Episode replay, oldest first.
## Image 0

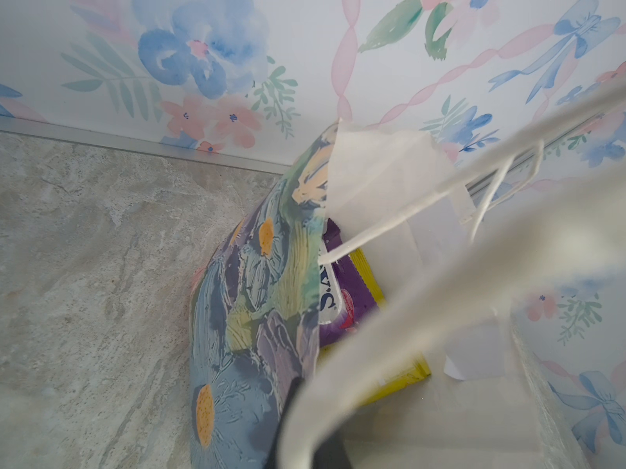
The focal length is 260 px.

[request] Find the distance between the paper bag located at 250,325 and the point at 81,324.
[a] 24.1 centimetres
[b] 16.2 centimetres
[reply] a
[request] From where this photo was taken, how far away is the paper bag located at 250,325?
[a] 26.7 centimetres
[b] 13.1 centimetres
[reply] b
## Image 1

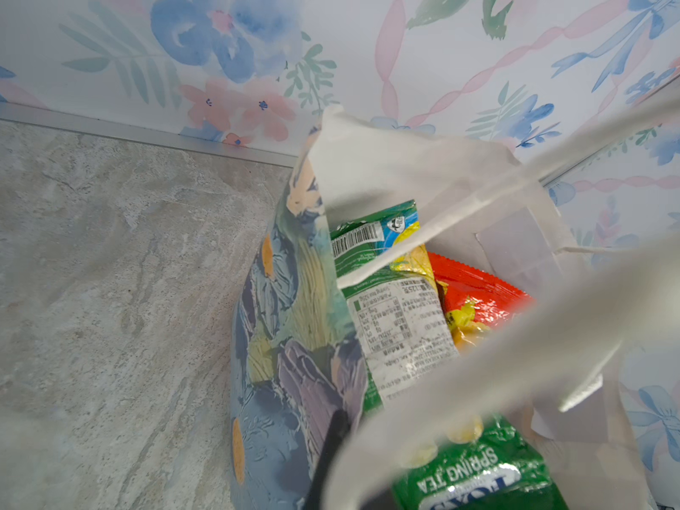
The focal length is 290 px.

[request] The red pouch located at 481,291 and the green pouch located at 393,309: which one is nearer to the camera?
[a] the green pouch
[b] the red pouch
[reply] a
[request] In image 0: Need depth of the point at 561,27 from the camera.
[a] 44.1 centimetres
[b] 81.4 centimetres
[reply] a
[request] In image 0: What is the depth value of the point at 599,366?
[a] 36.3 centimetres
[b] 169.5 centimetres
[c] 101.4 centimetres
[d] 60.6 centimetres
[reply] d
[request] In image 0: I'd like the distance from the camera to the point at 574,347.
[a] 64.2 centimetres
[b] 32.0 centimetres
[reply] a
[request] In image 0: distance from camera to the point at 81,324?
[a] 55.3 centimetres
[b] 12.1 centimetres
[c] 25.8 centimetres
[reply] c
